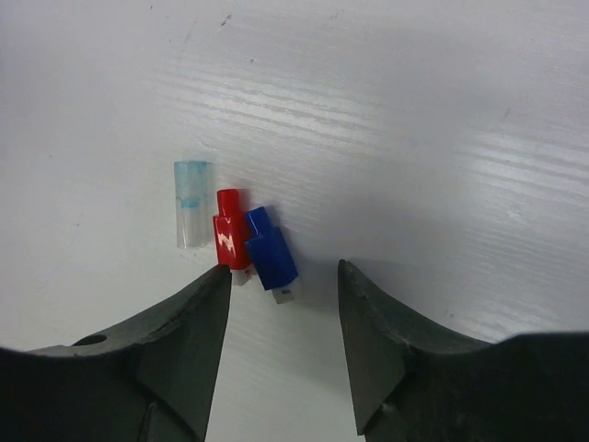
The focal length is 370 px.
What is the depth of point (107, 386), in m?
0.052
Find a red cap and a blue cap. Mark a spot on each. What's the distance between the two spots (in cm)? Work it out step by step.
Red cap: pixel (232, 238), depth ~ 15.3 cm
Blue cap: pixel (270, 257), depth ~ 14.9 cm
Offset across the image ~ 1.8 cm
Depth offset = 15.3 - 14.9 = 0.4 cm
Total distance = sqrt(offset across the image**2 + depth offset**2) = sqrt(1.8**2 + 0.4**2) = 1.8 cm
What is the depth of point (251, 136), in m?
0.150
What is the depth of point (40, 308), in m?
0.230
